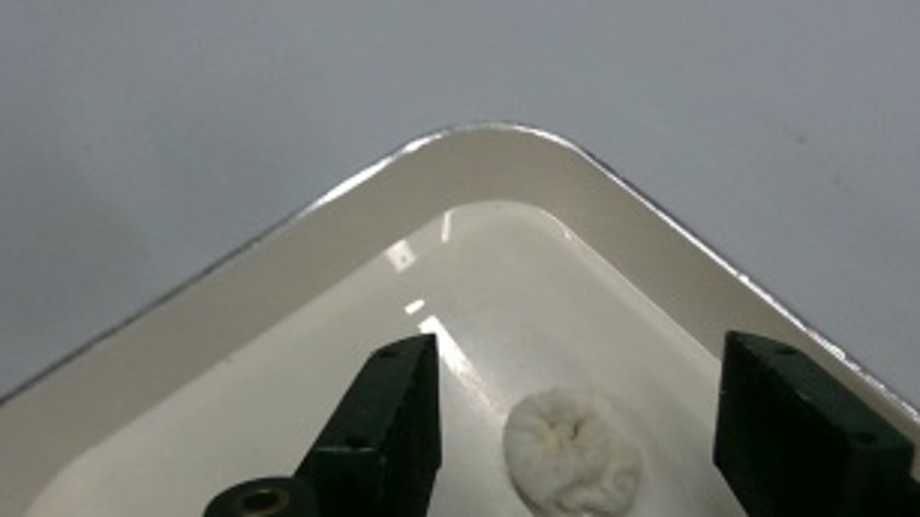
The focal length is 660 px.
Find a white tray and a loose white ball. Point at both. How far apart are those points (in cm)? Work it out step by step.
White tray: pixel (263, 374), depth ~ 14.0 cm
Loose white ball: pixel (572, 449), depth ~ 11.4 cm
Gap in the image plane ~ 6.6 cm
Depth gap = 14.0 - 11.4 = 2.6 cm
Distance = sqrt(gap in the image plane**2 + depth gap**2) = sqrt(6.6**2 + 2.6**2) = 7.1 cm
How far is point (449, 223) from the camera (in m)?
0.156
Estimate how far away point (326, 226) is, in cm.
14.4
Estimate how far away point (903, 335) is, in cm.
13.1
